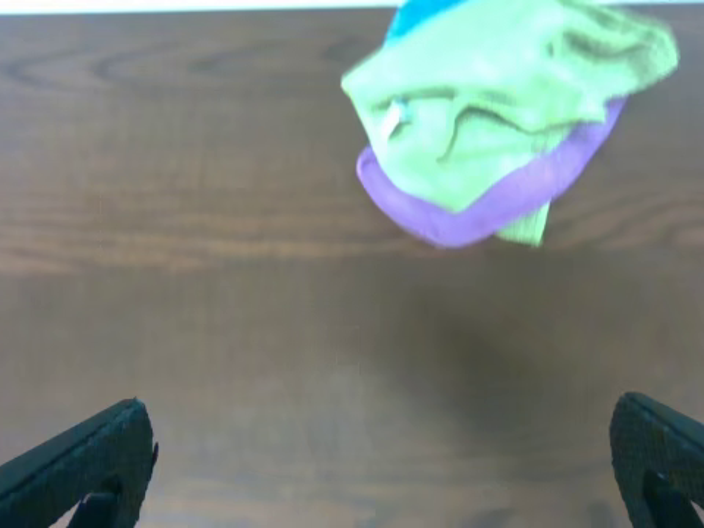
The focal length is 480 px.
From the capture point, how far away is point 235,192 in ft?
1.339

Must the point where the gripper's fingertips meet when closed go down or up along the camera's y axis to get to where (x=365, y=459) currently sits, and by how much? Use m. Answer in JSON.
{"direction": "down", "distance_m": 0.088}

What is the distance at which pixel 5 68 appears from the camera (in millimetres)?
496

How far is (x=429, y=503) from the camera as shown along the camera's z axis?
0.283 m

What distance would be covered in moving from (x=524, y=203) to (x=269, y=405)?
0.797 ft

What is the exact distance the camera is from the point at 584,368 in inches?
12.69

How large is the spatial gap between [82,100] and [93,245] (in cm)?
17.9

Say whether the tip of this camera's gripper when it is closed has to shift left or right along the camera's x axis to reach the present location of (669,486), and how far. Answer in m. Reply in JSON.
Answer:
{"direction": "right", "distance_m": 0.049}

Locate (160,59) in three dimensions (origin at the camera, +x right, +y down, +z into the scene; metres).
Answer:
(-0.200, -0.214, 0.502)

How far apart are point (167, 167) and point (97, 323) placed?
0.150 metres

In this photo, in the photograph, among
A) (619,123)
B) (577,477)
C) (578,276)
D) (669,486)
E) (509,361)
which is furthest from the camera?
(619,123)

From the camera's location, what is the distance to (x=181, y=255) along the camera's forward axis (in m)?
0.376

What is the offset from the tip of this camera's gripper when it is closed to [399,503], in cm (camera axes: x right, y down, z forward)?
(2.5, 10.9, 18.8)

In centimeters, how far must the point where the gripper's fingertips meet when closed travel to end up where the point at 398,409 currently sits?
22.7

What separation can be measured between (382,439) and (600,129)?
0.322 metres

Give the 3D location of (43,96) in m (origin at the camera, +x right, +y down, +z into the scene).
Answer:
(-0.302, -0.165, 0.474)

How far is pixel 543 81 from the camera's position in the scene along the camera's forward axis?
0.323 meters

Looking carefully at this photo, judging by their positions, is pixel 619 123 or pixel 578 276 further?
pixel 619 123

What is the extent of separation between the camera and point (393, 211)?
387mm

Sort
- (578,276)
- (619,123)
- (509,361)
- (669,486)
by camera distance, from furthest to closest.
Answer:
(619,123)
(578,276)
(509,361)
(669,486)

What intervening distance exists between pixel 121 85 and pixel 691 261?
0.544 meters

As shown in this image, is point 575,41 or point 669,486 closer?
point 669,486

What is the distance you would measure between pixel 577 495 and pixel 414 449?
0.333ft

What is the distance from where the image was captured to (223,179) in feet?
1.365

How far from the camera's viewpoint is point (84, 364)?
0.333 meters

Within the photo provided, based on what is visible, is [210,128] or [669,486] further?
[210,128]

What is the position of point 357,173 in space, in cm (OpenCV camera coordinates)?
(0.5, -7.9, 41.7)
